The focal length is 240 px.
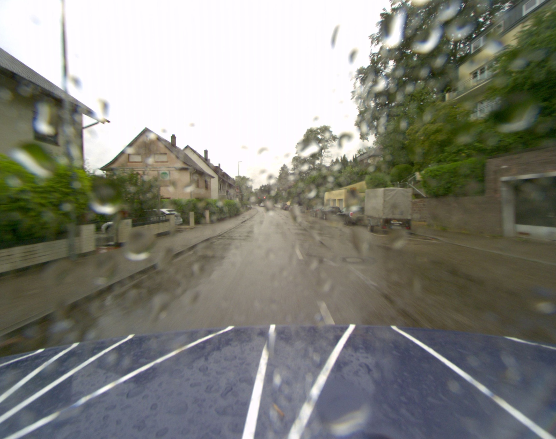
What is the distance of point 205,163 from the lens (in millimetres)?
43917

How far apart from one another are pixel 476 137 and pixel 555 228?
7420 millimetres

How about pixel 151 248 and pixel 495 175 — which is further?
pixel 495 175

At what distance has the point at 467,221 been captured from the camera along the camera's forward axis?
1146 cm

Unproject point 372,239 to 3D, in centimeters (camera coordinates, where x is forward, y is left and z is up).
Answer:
(1128, -442, -93)

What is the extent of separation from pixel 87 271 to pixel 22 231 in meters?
1.66

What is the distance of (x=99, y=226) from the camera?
8.50 meters

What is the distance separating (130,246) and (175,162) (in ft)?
69.5

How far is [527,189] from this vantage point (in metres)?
9.20

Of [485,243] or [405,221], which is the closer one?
[485,243]

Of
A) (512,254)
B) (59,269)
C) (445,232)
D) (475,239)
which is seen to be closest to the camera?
(59,269)

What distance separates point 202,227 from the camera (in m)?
17.4

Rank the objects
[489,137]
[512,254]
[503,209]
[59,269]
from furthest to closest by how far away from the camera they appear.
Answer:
[489,137] > [503,209] > [512,254] > [59,269]

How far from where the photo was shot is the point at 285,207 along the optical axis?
67.7m

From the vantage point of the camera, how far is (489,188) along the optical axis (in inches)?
401

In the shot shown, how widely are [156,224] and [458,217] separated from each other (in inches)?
589

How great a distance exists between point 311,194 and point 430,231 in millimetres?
37896

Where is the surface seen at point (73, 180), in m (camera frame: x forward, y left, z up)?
(6.33, 5.66, 1.09)

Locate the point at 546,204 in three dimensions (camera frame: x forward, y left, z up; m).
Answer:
(8.62, -9.58, 0.55)

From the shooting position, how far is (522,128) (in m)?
13.3

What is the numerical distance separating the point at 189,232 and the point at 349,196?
24.9 meters

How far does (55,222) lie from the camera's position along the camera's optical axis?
19.6 feet

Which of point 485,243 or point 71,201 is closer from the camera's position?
point 71,201
